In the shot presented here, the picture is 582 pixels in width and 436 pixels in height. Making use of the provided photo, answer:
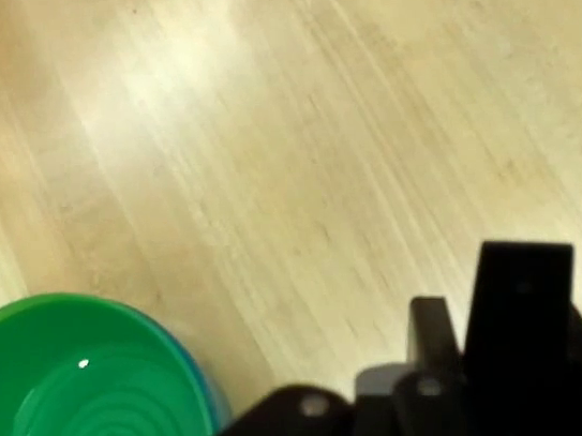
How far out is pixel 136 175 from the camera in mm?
351

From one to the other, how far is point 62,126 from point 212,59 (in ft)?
0.251

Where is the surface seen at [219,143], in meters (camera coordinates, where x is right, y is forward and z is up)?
(-0.030, 0.342, 0.032)

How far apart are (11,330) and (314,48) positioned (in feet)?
0.539

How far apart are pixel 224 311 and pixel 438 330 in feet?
0.604

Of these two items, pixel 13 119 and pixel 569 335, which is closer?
pixel 569 335

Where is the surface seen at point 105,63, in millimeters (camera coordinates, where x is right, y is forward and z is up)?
(-83, 370, 69)

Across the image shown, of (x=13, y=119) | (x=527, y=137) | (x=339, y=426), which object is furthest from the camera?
(x=13, y=119)

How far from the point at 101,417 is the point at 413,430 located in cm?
22.7

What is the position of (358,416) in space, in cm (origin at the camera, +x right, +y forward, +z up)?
(1.1, 12.4, -3.2)

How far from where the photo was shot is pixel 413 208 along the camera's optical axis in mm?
307

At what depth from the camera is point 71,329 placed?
0.299 metres

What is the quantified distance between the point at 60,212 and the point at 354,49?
0.148 meters

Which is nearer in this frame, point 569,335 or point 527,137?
point 569,335

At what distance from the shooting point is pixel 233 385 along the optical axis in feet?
1.031

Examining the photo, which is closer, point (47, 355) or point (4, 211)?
point (47, 355)

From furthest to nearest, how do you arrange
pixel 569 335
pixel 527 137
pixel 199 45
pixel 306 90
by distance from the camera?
pixel 199 45 > pixel 306 90 > pixel 527 137 > pixel 569 335

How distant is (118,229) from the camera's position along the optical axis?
1.141 feet

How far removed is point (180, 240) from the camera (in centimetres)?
33.7

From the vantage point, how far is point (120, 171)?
0.355 m

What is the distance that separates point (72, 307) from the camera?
11.18 inches

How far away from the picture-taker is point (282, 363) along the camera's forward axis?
1.016 ft

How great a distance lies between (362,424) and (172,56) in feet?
0.877
